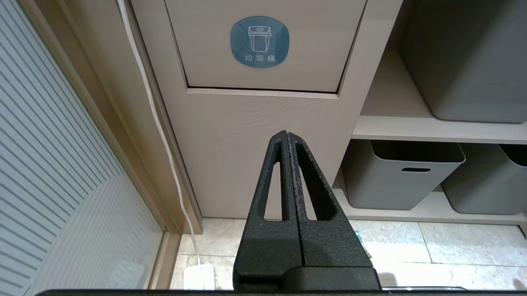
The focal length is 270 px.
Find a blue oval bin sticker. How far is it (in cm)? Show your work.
Location: (258, 33)
Endpoints: (230, 42), (289, 42)
Span in pixels = 289 − 230 = 59 px
Real span ≈ 9.8 cm
Depth = focal length × real span / span in pixels = 270 × 9.8 / 59 = 44.8 cm
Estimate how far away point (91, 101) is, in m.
0.422
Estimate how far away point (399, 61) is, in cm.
83.7
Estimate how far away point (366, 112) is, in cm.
68.0
